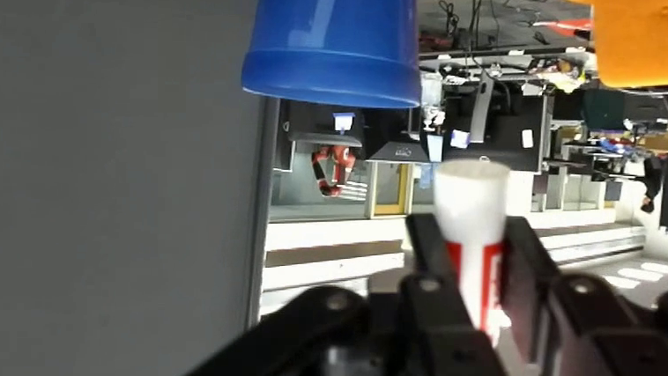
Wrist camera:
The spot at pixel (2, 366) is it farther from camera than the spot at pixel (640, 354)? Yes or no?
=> Yes.
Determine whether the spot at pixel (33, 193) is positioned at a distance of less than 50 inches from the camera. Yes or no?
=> Yes.
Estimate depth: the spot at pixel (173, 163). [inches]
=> Approximately 29.0 inches.
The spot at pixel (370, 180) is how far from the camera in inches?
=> Approximately 247.0 inches.
